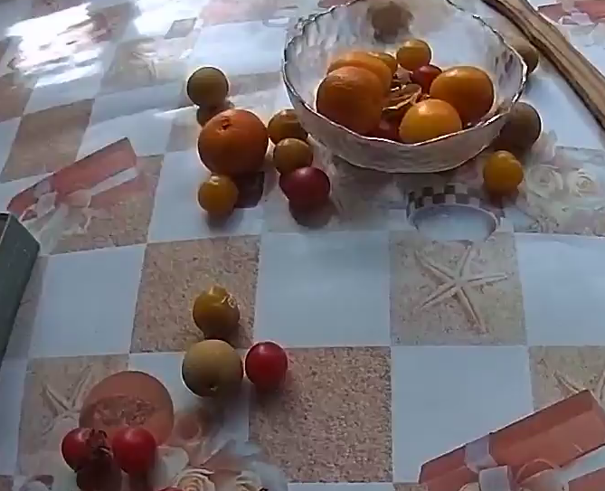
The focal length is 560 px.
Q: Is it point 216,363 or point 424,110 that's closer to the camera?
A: point 216,363
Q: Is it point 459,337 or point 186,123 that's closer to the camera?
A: point 459,337
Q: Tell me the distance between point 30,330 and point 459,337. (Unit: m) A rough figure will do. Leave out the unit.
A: 0.23
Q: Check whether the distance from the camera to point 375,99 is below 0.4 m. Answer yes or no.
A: Yes.
